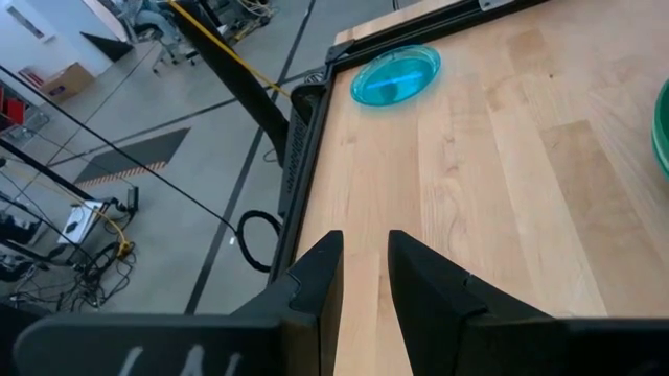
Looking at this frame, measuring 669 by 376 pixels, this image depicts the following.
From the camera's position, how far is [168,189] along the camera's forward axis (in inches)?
103.62

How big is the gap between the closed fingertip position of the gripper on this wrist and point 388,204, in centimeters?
31.9

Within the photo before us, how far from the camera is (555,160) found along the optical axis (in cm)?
35.9

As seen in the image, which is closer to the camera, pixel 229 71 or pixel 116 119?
pixel 229 71

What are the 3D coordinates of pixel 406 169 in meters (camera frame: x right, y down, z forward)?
(0.090, -0.028, 0.445)

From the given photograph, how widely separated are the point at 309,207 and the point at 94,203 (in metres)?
2.897

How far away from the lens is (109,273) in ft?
7.422

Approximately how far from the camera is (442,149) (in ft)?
1.441

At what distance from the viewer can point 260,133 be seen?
101.46 inches

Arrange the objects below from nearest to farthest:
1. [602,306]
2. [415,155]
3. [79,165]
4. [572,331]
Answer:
1. [572,331]
2. [602,306]
3. [415,155]
4. [79,165]

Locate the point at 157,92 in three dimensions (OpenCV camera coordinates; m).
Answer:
(-2.323, -1.279, 4.344)

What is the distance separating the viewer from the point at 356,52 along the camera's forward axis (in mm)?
688

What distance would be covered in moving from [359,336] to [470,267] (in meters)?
0.130

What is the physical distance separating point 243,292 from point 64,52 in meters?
5.826

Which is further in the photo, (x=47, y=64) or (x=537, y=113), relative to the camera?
(x=47, y=64)

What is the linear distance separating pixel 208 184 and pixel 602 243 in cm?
243.5

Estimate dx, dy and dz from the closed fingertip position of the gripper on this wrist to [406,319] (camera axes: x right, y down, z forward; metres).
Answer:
(0.009, 0.016, -0.016)

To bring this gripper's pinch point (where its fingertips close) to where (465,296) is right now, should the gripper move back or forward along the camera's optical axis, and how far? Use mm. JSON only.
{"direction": "back", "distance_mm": 45}

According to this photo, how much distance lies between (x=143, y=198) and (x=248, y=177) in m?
1.061

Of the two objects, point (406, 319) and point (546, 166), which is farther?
point (546, 166)

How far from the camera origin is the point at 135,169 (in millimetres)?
3119

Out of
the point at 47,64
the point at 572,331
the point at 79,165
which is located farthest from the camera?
the point at 47,64

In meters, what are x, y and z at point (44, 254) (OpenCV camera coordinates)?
(-2.231, 0.480, 2.553)

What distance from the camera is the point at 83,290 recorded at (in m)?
2.217

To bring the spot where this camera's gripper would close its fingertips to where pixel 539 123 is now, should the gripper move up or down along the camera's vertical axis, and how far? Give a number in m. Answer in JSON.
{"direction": "up", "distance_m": 0.099}

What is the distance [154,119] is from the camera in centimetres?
374.9

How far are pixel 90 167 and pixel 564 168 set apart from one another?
4.401 m
